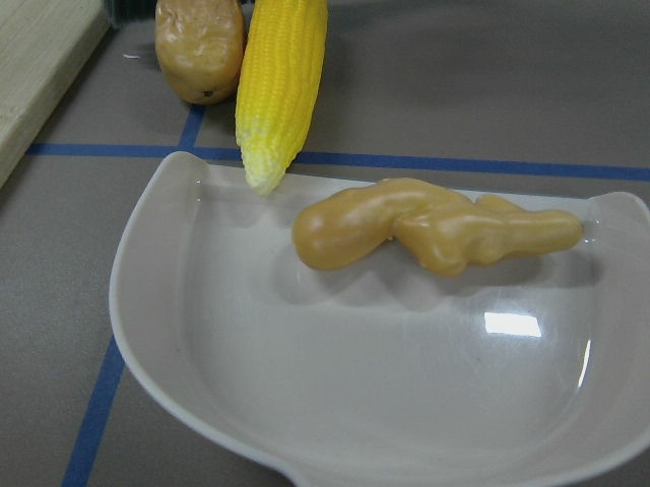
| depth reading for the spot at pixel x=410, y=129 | 29.3 cm |
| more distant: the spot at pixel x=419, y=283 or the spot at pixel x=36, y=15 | The spot at pixel x=36, y=15 |
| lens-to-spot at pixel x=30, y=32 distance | 33.1 cm |
